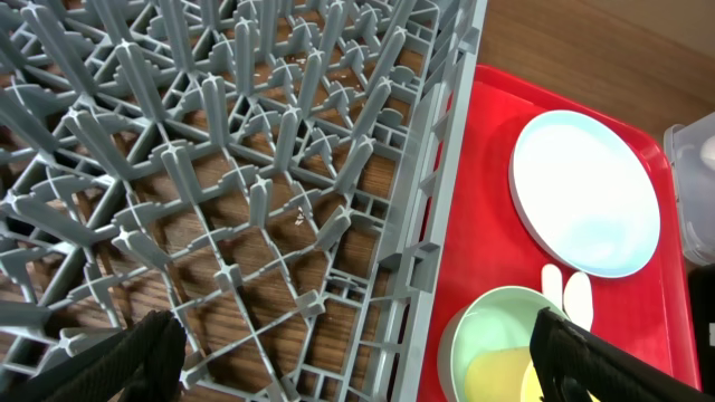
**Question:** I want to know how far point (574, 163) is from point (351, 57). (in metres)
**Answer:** Approx. 0.270 m.

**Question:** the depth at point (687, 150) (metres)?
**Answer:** Approx. 0.447 m.

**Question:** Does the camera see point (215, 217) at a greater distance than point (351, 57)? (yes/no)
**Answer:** No.

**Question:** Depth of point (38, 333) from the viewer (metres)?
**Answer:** Approx. 0.218 m.

